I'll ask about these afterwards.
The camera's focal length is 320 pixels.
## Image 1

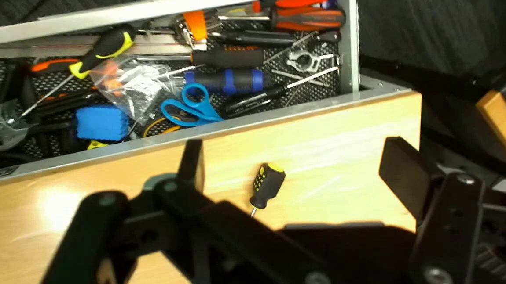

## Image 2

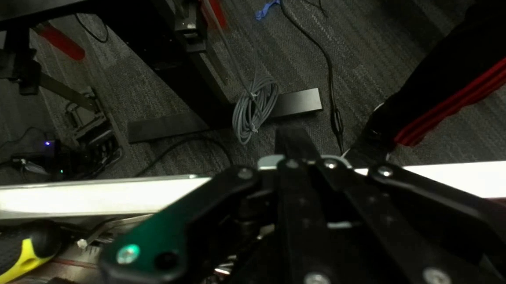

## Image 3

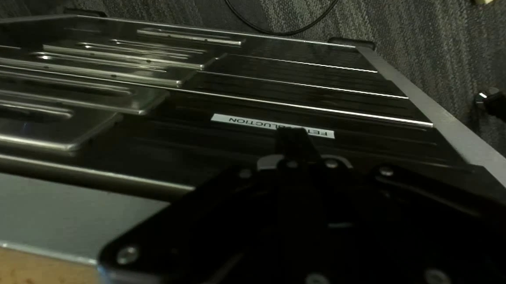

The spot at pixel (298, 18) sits 88.5 cm from the camera.
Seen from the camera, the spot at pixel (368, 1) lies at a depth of 87.8 cm.
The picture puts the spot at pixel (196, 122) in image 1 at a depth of 49.8 cm.
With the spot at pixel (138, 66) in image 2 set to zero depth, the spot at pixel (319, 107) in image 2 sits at -19.7 cm.
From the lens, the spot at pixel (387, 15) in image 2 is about 113.4 cm away.
